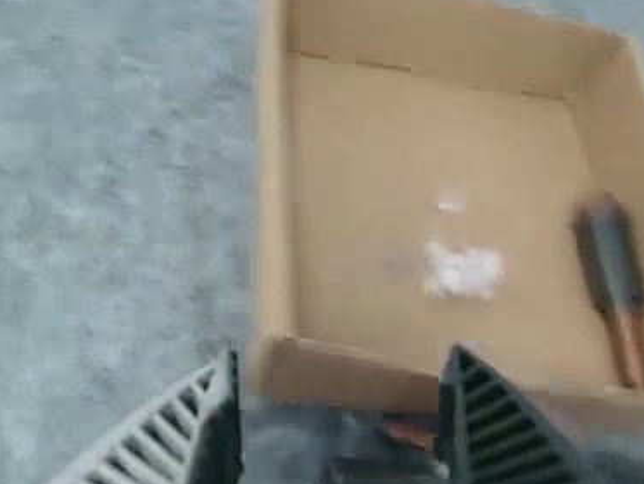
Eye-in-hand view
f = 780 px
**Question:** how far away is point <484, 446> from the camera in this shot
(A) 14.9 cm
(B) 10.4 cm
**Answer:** B

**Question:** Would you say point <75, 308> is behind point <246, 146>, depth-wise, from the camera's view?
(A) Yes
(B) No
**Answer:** B

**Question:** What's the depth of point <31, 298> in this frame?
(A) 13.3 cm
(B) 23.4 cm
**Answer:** B

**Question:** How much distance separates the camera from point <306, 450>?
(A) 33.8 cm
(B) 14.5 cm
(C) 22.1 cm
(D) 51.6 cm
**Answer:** C

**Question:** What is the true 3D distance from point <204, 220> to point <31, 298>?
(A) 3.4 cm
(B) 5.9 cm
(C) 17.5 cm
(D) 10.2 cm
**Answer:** B

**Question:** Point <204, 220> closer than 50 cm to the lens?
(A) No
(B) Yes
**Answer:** B

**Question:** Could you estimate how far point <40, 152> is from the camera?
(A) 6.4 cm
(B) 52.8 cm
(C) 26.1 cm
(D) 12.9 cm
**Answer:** C

